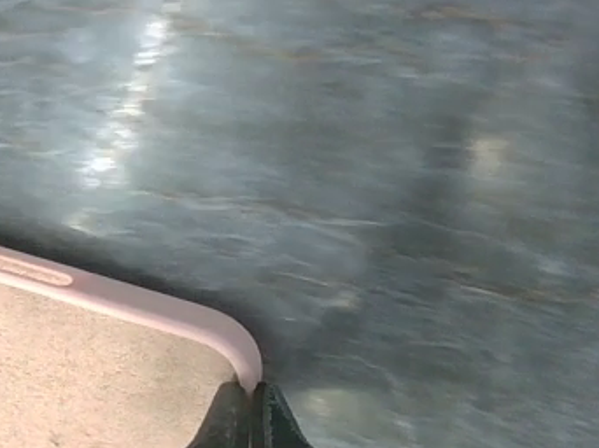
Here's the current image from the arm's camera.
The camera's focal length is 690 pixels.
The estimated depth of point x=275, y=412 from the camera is 11.8 centimetres.
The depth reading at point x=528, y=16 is 12.6 centimetres.
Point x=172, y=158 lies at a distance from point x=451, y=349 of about 7.1 centimetres.
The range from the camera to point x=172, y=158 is 14.1 centimetres.
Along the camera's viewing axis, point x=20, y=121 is 14.2 centimetres out.
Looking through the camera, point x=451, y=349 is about 14.5 centimetres away.
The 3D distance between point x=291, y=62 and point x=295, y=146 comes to 1.6 centimetres.
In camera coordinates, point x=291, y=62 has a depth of 13.3 centimetres.
